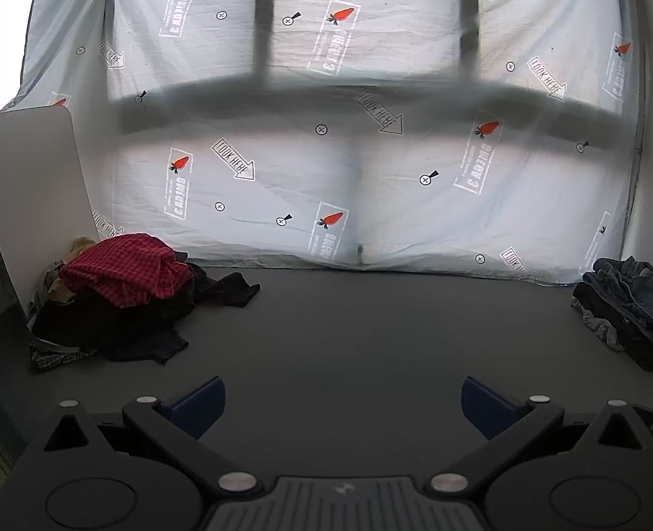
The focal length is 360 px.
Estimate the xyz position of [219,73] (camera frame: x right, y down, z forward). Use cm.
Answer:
(-30.0, -53.6, 87.7)

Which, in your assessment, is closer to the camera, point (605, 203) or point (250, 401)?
point (250, 401)

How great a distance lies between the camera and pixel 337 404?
58.4 centimetres

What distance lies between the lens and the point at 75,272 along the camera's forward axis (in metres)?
0.683

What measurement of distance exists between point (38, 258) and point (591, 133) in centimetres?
154.0

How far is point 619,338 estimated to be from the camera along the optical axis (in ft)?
2.143

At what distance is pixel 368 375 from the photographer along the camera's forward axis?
2.139ft

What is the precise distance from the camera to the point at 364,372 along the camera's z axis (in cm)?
66.0

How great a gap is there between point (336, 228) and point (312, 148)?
0.235 m

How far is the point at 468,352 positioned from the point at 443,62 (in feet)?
2.382

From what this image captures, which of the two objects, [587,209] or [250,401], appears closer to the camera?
[250,401]

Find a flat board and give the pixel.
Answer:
(31, 183)

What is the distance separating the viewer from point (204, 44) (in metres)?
0.846

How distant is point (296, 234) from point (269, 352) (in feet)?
1.372

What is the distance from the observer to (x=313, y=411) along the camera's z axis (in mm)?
567

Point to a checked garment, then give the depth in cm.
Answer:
(127, 270), 73.4 cm

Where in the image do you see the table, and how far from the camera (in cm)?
(367, 328), 79.5 cm

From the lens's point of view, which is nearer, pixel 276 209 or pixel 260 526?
pixel 260 526

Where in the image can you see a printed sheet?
(343, 183)

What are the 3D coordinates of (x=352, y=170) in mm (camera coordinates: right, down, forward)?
(68, -255, 946)

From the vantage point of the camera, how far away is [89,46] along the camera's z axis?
798 millimetres
